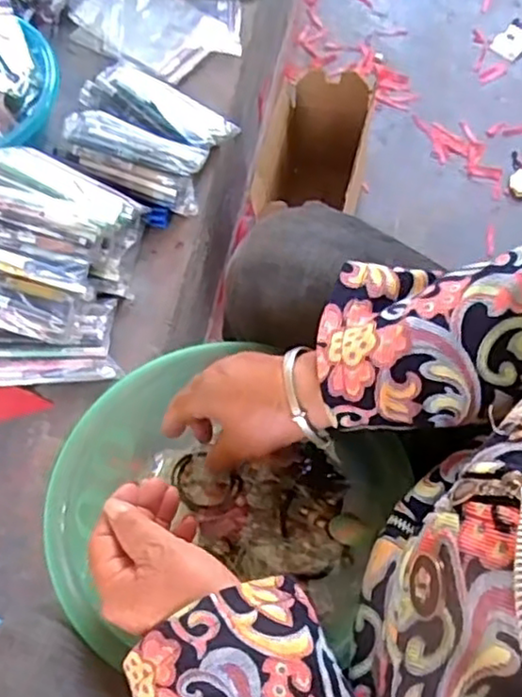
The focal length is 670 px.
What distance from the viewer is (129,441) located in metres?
0.491

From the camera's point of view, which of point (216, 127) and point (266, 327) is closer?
point (266, 327)

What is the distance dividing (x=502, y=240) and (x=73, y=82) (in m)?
0.644

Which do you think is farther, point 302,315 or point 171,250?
point 171,250

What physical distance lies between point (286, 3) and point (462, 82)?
31.7 cm

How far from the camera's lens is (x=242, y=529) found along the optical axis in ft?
1.537

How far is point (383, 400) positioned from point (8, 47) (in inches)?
28.69

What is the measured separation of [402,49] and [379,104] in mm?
123

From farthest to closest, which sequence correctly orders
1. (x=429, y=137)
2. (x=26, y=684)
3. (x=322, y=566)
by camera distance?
(x=429, y=137) → (x=322, y=566) → (x=26, y=684)

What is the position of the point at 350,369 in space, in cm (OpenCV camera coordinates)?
(5.1, 1.3, 38.2)

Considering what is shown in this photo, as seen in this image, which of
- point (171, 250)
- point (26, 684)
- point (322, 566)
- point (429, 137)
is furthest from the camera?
point (429, 137)

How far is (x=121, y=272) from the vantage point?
77.2cm

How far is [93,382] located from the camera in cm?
72.9

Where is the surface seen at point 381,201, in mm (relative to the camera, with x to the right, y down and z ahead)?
(184, -220, 1037)

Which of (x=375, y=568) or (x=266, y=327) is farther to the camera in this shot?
(x=266, y=327)

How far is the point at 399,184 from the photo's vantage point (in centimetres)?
105.2

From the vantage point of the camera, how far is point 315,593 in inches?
17.31

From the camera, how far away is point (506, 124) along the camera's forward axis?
1093 millimetres

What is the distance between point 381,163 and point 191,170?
400mm

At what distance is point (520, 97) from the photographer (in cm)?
111.3

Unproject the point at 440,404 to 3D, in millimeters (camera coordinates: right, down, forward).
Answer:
(104, 33, 382)

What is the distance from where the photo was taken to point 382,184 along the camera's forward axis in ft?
3.455

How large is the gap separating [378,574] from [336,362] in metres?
0.123
